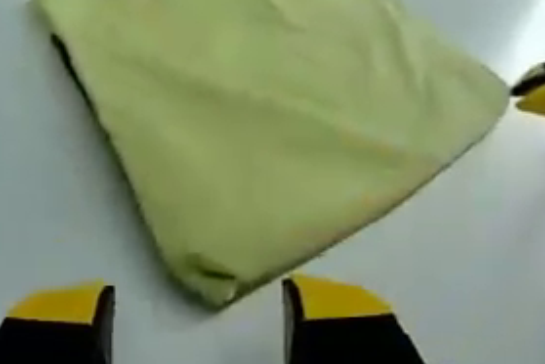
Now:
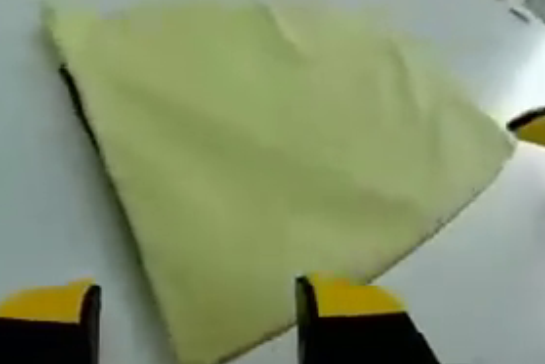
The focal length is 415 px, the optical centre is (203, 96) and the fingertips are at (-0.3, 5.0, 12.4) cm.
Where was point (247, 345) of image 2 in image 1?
[254, 288]
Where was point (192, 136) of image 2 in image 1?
[187, 92]
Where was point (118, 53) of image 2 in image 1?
[110, 25]
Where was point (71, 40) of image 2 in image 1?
[63, 14]
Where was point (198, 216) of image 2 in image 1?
[196, 164]
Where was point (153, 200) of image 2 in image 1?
[150, 155]
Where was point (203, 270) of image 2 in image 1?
[204, 218]
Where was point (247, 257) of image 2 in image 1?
[249, 206]
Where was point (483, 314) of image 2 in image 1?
[491, 260]
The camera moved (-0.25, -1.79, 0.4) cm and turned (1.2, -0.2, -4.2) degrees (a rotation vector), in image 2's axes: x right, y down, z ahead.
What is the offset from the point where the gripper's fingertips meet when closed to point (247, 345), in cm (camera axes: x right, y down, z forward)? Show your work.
Same point in image 1: (254, 288)
Lens distortion: too large to triangulate
Estimated depth ≈ 14.0 cm
Right of the camera ≈ 1.7 cm
Down from the camera ≈ 9.6 cm
Offset = (right, down, depth) − fingertips = (1.7, 9.6, 14.0) − (-0.3, 5.0, 12.4) = (2.0, 4.6, 1.6) cm
Between the fingers? no
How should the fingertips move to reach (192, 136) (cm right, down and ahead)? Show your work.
Same point in image 1: (187, 92)
Lens distortion: small
With the camera's turn undone = (187, 92) rotated by (-1.2, 0.2, 4.2) degrees = (188, 100)
Parallax in y = 100 − 136 = -36 px
Pixels from centre = 100 − 96 = 4 px
Depth = (focal length × move down − pixels from centre × move ahead) / parallax = (415 × (-1.79) − 4 × 0.4) / (-36) = (-742.85 − 1.6) / (-36) = -744.45 / (-36) = 20.7 cm
Right of the camera = (x − centre x) × depth / focal length = (192 − 203) × 20.7 / 415 = -0.5 cm
Down from the camera = (y − centre y) × depth / focal length = (136 − 96) × 20.7 / 415 = 2.0 cm
Offset = (right, down, depth) − fingertips = (-0.5, 2.0, 20.7) − (-0.3, 5.0, 12.4) = (-0.2, -3.0, 8.3) cm
Between the fingers? no
